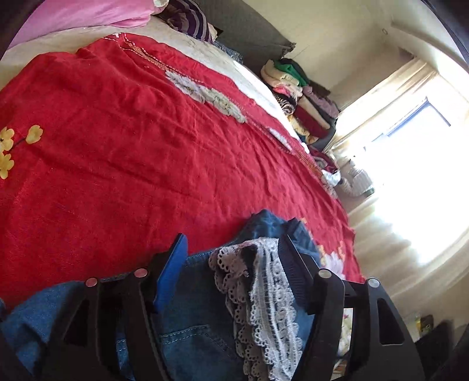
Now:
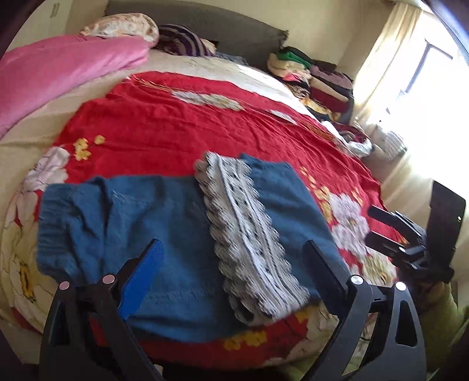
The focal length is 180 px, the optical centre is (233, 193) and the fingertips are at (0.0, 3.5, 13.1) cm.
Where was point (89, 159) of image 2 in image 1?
[8, 182]
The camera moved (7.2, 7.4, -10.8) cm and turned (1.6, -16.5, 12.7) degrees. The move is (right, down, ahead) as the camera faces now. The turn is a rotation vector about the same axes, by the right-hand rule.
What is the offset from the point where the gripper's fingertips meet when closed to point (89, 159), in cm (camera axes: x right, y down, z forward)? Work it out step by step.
Same point in image 1: (8, 182)
Lens distortion: too large to triangulate
Estimated depth ~ 19.4 cm
Right of the camera ~ -20.5 cm
Down from the camera ~ -4.8 cm
From the fingertips = (right, down, depth) - fingertips = (-20.5, -4.8, 19.4) - (0.0, 3.5, 13.1) = (-20.5, -8.3, 6.3) cm
Between the fingers? no
